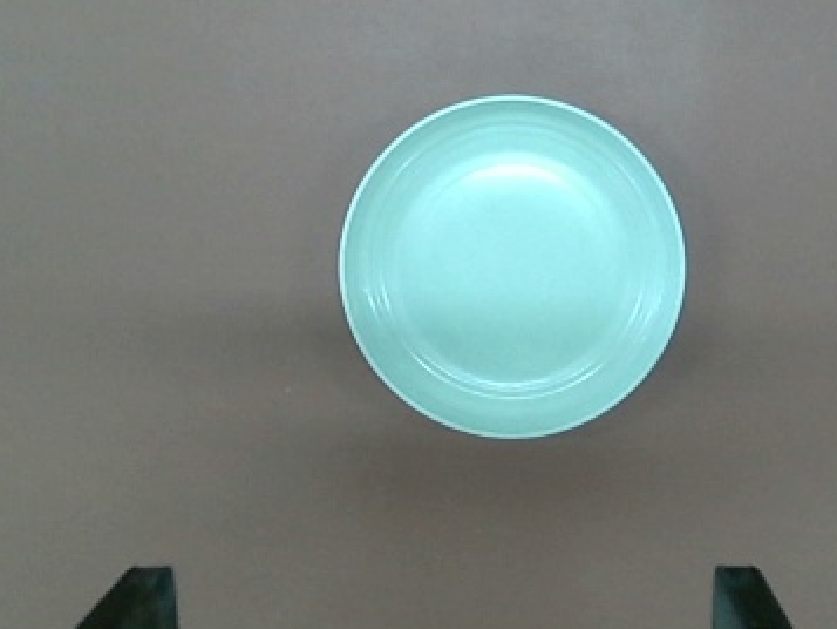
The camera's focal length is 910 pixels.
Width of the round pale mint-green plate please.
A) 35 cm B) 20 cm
B) 20 cm
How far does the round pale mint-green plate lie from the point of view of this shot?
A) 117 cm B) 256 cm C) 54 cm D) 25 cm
C) 54 cm
